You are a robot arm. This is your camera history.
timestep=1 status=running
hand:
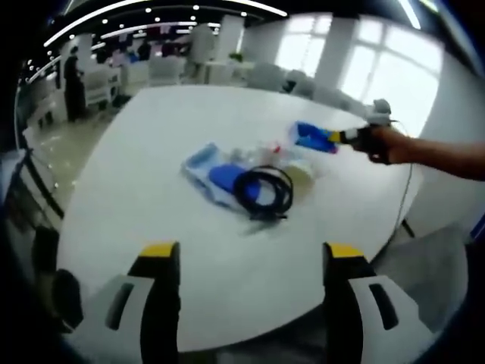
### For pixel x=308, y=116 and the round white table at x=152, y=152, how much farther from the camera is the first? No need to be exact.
49 centimetres

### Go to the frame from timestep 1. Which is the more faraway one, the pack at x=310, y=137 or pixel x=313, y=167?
Pixel x=313, y=167

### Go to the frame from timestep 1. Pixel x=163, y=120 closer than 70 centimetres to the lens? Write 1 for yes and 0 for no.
1

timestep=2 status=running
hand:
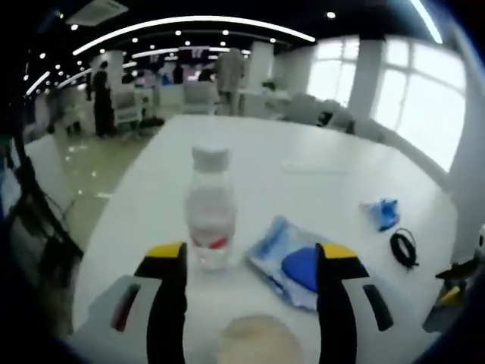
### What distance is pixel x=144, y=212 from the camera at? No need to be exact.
25 centimetres

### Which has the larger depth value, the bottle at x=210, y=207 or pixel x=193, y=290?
Pixel x=193, y=290

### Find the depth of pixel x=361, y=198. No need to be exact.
39 centimetres

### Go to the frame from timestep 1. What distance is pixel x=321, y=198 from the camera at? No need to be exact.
35 centimetres

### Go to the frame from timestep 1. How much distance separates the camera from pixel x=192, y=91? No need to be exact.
76 centimetres

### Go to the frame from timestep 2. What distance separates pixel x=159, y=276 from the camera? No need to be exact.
6 centimetres

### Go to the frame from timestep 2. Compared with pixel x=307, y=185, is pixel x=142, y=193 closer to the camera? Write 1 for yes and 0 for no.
1

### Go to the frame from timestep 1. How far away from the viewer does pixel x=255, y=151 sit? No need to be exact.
36 centimetres

